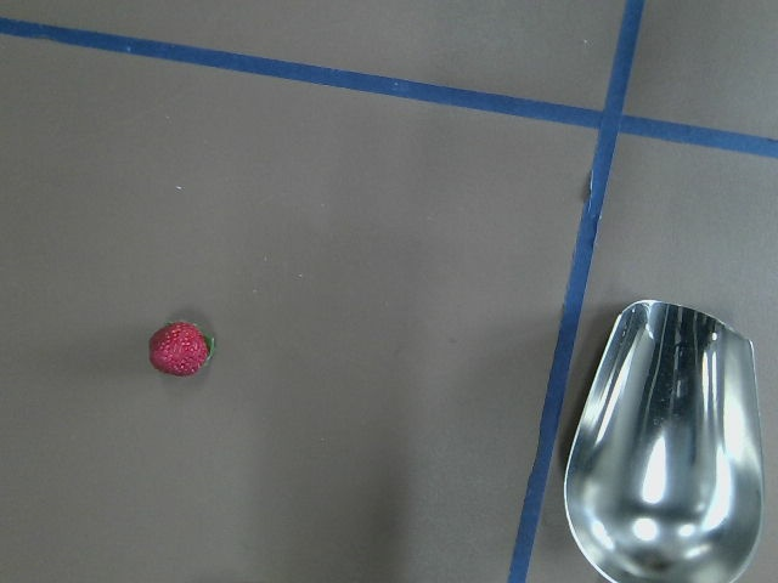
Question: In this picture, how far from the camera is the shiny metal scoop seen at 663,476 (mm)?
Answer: 295 mm

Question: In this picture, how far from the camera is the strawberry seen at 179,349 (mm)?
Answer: 314 mm

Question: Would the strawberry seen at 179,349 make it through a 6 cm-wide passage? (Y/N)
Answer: Y

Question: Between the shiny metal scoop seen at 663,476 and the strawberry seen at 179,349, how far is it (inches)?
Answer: 10.6 in

